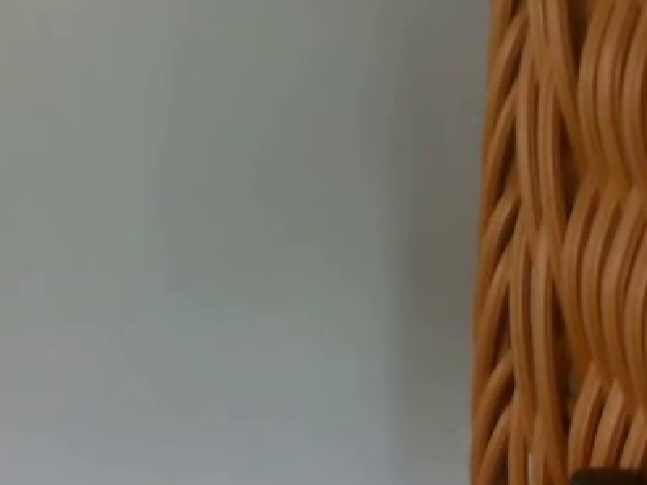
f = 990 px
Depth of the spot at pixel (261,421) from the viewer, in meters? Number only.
0.306

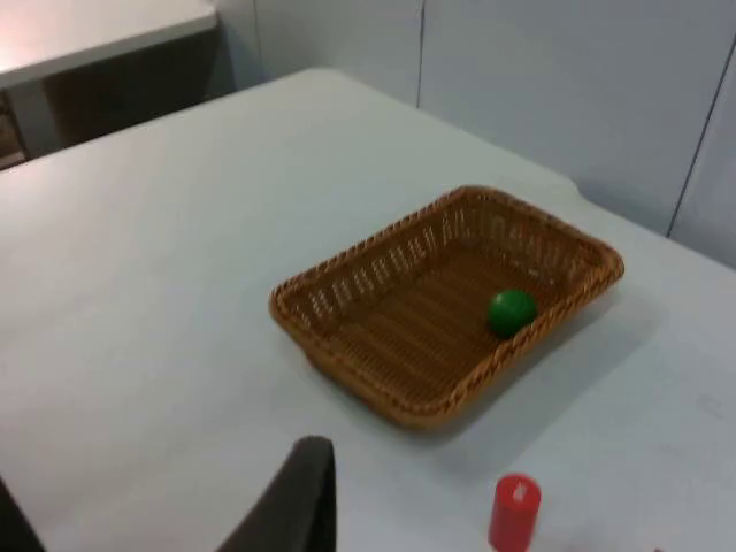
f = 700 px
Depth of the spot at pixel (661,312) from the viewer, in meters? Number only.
0.681

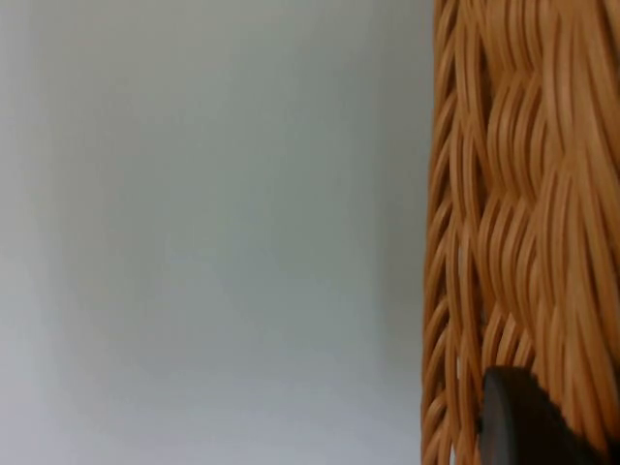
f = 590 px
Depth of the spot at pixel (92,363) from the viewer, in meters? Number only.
0.267

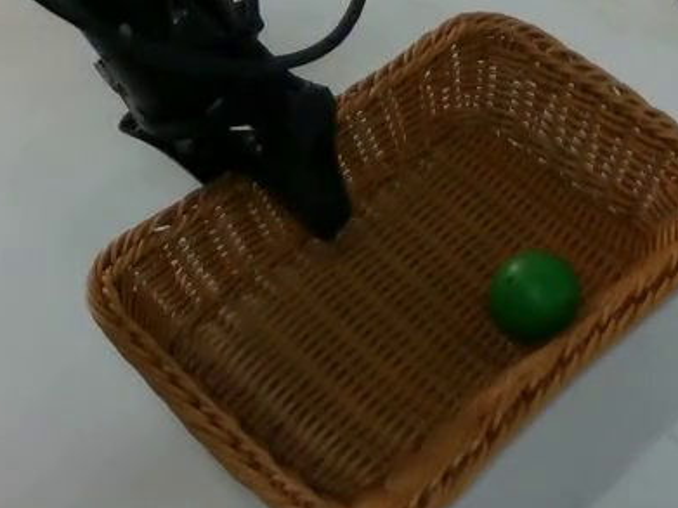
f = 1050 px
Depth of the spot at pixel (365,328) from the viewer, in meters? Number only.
0.538

